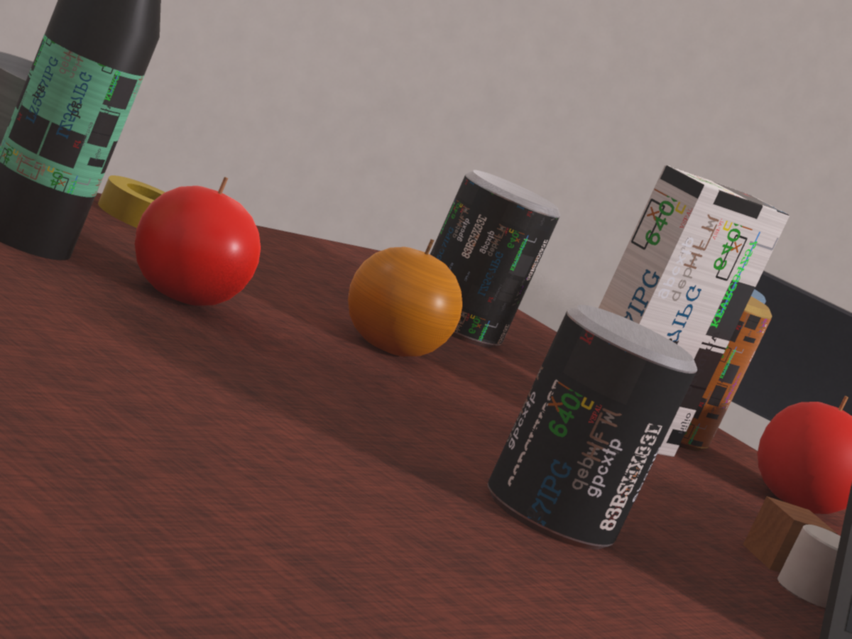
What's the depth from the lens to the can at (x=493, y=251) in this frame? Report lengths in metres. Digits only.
1.36
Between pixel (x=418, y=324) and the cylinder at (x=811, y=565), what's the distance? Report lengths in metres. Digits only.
0.28
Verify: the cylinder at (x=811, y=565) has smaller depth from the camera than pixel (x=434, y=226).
Yes
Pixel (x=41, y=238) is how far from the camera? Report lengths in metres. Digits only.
1.09
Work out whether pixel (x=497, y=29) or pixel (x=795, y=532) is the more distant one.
pixel (x=497, y=29)
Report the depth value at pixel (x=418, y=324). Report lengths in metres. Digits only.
1.21
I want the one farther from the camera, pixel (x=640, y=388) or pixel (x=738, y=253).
pixel (x=738, y=253)
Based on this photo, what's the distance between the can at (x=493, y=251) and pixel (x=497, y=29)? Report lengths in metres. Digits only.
2.72
